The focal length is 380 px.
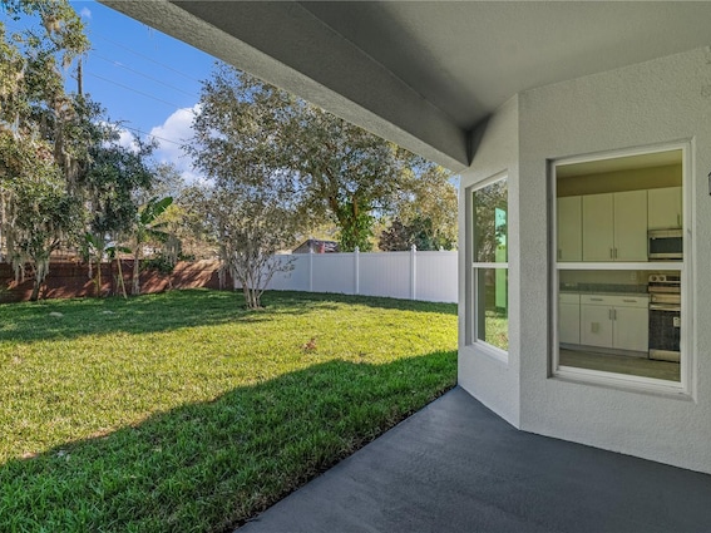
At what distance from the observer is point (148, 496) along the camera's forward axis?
2.31 meters

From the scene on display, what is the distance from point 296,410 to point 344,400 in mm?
510

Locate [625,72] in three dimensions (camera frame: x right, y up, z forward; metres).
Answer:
(2.00, 1.44, 2.86)

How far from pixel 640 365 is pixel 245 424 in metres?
3.59

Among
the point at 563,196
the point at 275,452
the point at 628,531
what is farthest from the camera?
the point at 563,196

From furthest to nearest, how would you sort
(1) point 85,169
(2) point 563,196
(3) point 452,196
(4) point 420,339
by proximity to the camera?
(3) point 452,196 > (1) point 85,169 > (4) point 420,339 > (2) point 563,196

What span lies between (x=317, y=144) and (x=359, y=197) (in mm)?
2629

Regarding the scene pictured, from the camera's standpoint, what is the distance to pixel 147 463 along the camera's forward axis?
2.68 meters

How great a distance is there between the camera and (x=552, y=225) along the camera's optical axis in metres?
3.24

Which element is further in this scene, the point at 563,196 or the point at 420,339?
the point at 420,339

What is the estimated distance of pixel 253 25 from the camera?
6.25ft

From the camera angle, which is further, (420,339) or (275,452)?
(420,339)

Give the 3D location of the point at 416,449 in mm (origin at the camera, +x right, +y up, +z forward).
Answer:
(476, -1418, 2982)

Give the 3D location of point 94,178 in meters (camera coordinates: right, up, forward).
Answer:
(-6.75, 2.27, 9.94)

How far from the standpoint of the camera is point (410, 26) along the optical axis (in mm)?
2334

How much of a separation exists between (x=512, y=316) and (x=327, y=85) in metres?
2.47

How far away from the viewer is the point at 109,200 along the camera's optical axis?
10527mm

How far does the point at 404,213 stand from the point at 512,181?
9779 millimetres

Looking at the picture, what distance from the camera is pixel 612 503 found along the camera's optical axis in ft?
7.58

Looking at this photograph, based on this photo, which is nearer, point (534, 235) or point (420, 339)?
point (534, 235)

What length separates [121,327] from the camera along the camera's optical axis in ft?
24.7

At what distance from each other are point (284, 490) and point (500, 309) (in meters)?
2.58

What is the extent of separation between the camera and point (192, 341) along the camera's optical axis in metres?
6.44
